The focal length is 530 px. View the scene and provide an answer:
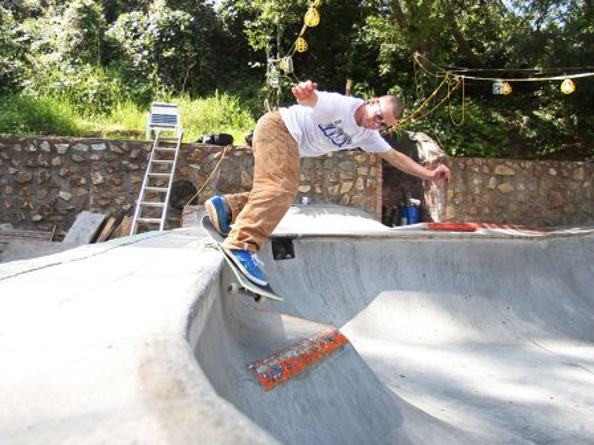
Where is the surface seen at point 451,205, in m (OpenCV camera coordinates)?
(2.78, -0.30, 9.40)

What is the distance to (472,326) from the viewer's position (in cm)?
451

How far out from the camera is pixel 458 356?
3.71 metres

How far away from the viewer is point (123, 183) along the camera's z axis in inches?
320

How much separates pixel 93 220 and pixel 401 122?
20.9 feet

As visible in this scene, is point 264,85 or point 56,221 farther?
point 264,85

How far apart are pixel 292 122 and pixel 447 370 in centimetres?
184

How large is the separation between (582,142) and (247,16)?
955 cm

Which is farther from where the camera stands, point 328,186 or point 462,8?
point 462,8

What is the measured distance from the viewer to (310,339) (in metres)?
2.28

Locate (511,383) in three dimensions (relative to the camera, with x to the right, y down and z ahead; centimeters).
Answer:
(128, 96, 314)

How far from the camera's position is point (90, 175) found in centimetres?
802

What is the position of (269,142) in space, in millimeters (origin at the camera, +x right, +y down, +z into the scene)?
(-161, -478, 3148)

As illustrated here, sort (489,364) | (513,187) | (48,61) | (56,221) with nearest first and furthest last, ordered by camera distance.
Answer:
(489,364), (56,221), (513,187), (48,61)

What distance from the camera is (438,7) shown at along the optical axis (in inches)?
442

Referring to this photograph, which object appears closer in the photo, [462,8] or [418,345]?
[418,345]

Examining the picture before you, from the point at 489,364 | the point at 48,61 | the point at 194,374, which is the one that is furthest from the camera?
the point at 48,61

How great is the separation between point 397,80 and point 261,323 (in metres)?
11.7

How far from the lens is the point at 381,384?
2.50 meters

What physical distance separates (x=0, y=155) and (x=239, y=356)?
726 cm

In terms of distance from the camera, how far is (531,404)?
2.79 meters

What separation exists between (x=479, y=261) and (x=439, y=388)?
2.35 metres
